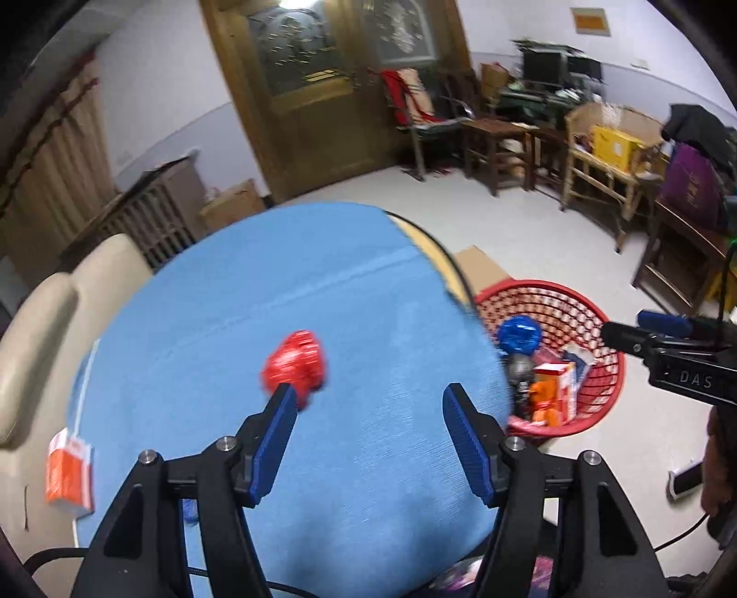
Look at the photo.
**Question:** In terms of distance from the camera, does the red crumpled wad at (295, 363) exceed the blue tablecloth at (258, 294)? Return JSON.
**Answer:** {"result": false}

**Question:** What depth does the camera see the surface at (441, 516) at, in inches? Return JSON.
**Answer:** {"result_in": 6.9}

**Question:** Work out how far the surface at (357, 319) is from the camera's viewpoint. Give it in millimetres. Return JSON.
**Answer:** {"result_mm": 340}

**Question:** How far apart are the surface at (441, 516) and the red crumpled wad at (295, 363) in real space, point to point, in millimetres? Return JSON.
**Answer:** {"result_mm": 191}

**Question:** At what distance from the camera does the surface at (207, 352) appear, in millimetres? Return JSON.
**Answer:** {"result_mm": 367}

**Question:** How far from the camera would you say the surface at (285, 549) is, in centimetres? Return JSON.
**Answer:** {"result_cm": 17.5}

